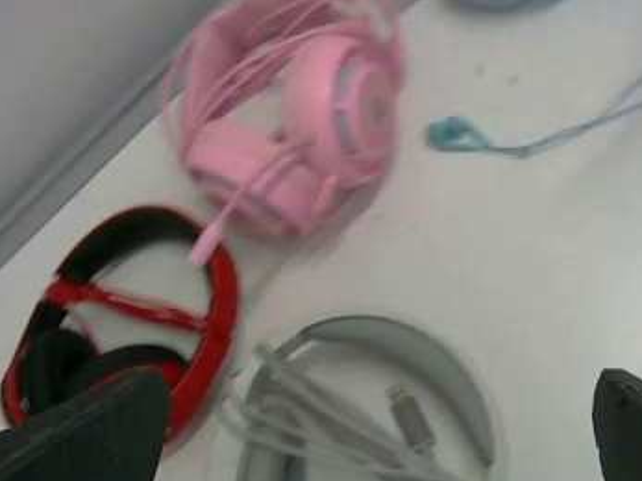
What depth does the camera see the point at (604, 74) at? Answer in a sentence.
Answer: It's about 49.6 cm away.
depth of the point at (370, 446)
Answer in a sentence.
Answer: I'd say 48.2 cm.
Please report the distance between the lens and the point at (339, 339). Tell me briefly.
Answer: Maybe 46.8 cm.
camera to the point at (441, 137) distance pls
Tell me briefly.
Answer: Somewhere near 52.7 cm.
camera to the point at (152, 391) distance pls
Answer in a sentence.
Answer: The depth is 15.2 cm.
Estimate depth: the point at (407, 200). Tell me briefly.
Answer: Depth: 52.8 cm.
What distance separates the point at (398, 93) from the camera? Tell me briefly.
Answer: About 55.6 cm.
